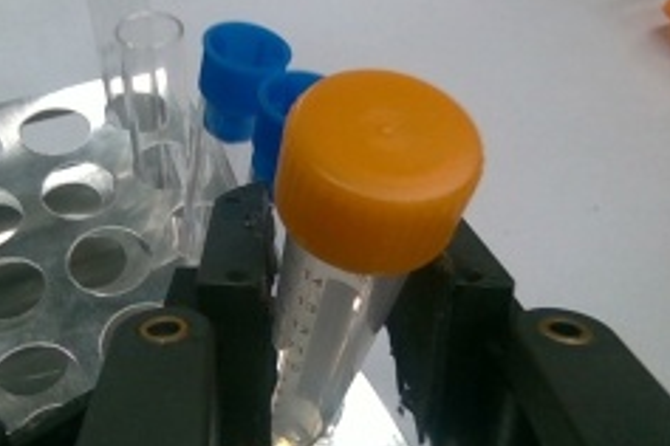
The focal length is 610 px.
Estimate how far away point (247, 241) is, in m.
0.090
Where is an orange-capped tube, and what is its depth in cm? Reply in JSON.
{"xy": [388, 193], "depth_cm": 6.7}
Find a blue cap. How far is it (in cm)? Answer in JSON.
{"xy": [247, 52], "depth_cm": 9.5}
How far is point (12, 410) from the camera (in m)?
0.111
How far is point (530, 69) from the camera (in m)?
0.331
